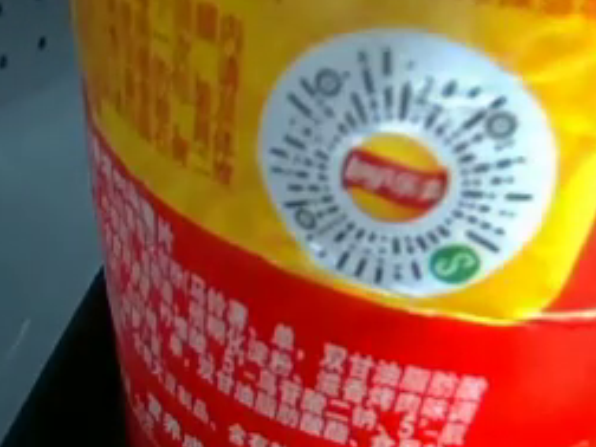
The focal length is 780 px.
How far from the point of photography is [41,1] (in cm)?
34.3

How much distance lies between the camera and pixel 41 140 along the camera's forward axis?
0.324 metres

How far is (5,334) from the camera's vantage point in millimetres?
242

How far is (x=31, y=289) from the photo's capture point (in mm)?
259

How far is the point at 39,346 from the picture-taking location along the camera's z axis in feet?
0.792
